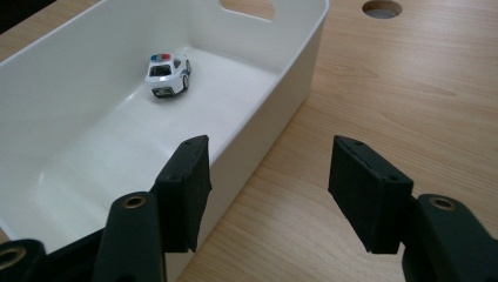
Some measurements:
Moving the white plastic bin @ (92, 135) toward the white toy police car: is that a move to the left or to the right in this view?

right

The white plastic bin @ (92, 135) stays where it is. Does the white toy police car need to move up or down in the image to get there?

down

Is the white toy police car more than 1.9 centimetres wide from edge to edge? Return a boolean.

True

